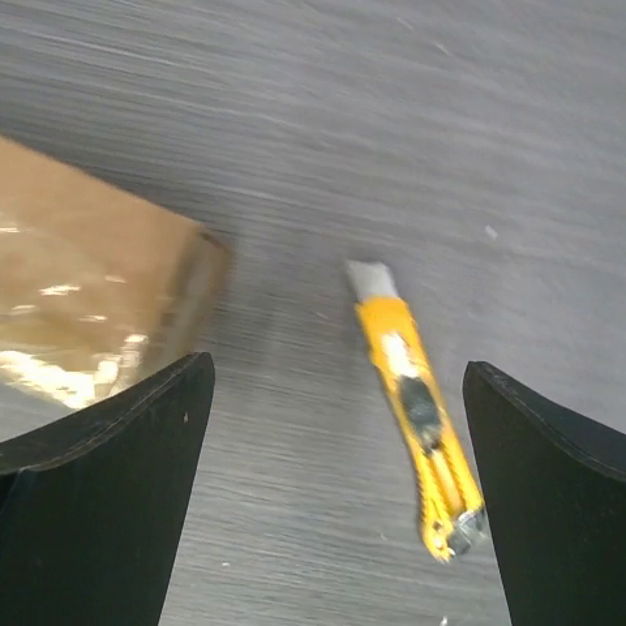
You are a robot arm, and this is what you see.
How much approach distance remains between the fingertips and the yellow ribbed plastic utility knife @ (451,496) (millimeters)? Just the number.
5
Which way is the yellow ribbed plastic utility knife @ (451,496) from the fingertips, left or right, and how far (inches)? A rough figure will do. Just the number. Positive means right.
+2
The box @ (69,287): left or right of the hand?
left
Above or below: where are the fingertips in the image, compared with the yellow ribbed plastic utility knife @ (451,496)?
above
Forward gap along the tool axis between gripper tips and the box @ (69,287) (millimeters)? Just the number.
29
